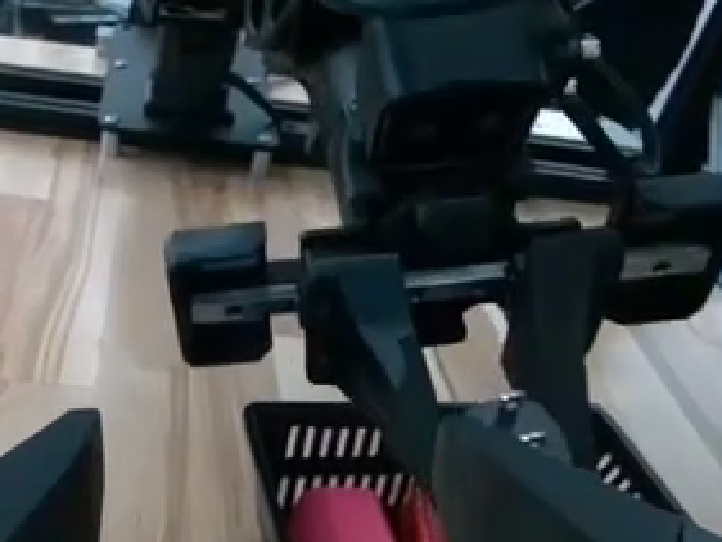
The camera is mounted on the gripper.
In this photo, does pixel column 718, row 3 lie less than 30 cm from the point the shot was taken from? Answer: no
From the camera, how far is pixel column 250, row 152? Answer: ~60.7 cm
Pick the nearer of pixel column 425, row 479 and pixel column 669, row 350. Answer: pixel column 425, row 479
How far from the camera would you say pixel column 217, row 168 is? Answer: ~60.4 cm
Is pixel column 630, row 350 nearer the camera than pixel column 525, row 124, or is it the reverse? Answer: pixel column 525, row 124
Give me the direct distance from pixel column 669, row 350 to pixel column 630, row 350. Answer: ~2.7 cm
